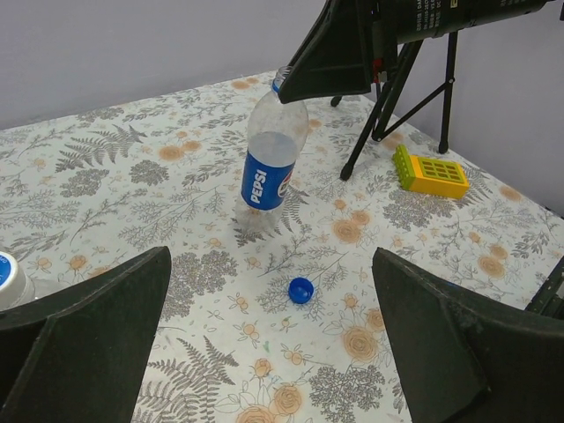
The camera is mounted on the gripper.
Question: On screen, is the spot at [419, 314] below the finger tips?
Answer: yes

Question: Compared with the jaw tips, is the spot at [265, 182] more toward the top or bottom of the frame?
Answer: top

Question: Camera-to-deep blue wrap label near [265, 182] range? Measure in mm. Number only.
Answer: 401

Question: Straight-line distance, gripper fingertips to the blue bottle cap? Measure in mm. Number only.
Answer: 282

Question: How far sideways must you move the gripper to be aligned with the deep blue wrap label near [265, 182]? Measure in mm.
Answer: 11 to the left

